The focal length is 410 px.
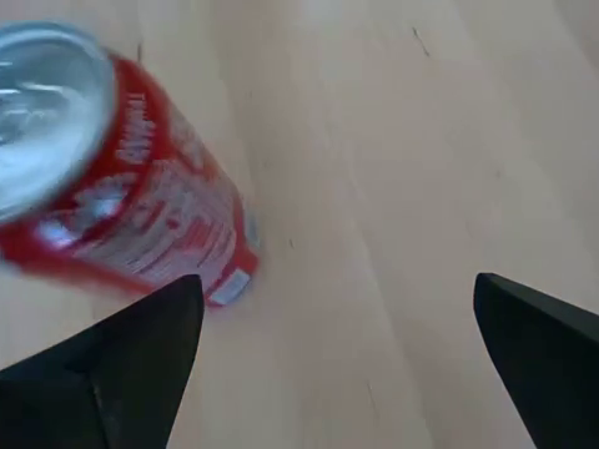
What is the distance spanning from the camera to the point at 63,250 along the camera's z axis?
0.323 ft

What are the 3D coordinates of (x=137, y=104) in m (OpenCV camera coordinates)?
(-0.040, -0.030, 0.101)

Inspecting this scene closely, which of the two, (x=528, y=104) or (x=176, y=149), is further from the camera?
(x=528, y=104)

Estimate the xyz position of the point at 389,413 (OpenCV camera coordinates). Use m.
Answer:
(0.038, 0.079, 0.170)

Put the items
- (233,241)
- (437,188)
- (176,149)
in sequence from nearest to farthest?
(176,149), (233,241), (437,188)

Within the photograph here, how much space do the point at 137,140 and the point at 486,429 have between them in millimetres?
167

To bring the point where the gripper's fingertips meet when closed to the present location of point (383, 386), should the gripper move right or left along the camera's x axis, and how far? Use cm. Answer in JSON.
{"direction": "right", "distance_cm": 2.5}

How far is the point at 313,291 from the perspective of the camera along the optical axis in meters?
0.193

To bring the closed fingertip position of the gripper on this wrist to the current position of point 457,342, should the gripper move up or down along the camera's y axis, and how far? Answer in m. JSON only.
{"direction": "down", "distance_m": 0.032}

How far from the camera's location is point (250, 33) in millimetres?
255

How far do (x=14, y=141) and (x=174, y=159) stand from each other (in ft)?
0.121

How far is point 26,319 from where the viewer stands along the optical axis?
211mm

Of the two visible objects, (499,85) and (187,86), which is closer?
(499,85)

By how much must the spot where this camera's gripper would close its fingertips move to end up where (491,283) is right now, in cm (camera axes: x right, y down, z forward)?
(3.6, -0.4, -1.0)

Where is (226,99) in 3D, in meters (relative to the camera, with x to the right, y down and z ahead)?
(-0.043, -0.073, 0.240)

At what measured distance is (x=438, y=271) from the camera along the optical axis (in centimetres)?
18.7

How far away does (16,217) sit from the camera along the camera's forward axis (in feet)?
0.298

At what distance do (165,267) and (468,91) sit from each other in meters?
0.181

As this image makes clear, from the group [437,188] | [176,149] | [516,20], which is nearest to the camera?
[176,149]

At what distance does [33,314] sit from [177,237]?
0.468 ft

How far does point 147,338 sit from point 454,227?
157 mm

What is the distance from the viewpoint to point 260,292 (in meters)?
0.197

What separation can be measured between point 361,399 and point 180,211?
11.4cm

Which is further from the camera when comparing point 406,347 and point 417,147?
point 417,147

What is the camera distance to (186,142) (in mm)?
117

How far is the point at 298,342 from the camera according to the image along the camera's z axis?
186 mm

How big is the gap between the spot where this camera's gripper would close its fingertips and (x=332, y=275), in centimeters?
8.6
